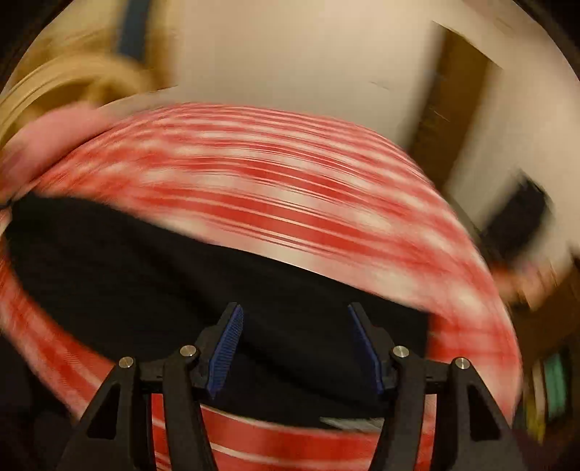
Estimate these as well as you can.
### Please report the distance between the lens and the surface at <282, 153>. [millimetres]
599 mm

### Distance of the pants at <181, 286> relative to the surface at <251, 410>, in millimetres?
162 mm

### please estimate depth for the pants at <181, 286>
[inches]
9.6 in

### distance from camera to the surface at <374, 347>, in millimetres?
78 mm

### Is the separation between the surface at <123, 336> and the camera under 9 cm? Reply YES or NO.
NO

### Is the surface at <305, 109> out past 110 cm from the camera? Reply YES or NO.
YES

